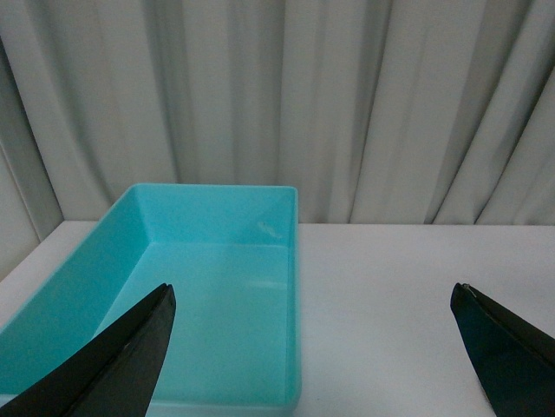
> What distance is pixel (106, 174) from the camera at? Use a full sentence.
Pixel (106, 174) appears at a camera distance of 553mm.
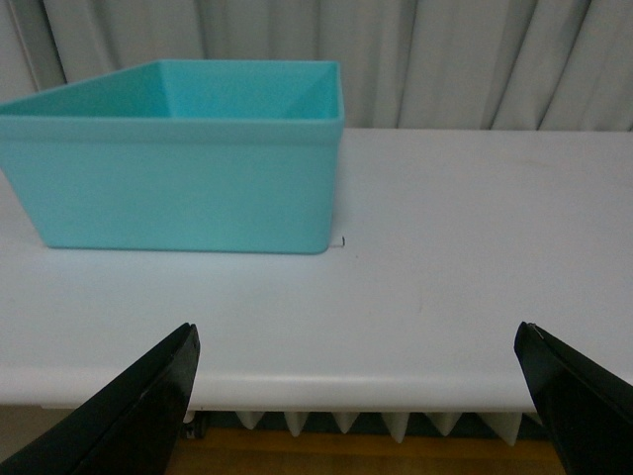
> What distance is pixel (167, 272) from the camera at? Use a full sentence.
Pixel (167, 272) appears at a camera distance of 316mm.
